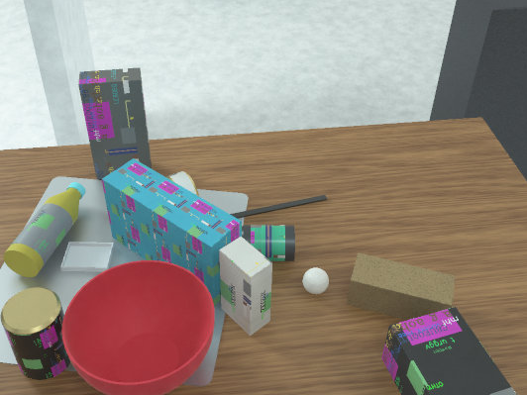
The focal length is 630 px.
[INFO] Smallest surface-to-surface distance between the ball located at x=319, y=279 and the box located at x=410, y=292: 3 cm
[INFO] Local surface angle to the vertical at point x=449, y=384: 90°
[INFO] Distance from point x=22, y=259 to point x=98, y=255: 12 cm
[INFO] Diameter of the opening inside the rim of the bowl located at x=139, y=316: 19 cm
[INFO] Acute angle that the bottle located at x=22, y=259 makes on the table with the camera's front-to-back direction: 14°
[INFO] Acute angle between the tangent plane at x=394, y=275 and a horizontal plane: 0°
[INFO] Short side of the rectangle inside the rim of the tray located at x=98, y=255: 5 cm
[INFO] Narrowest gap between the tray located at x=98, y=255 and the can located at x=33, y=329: 12 cm
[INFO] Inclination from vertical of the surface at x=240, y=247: 90°
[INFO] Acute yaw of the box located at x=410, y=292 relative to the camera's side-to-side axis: 17°
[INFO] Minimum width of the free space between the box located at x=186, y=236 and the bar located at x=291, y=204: 9 cm
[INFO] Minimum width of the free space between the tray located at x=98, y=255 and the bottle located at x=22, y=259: 1 cm
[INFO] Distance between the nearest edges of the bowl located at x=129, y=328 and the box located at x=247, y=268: 4 cm
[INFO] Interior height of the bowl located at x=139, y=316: 10 cm
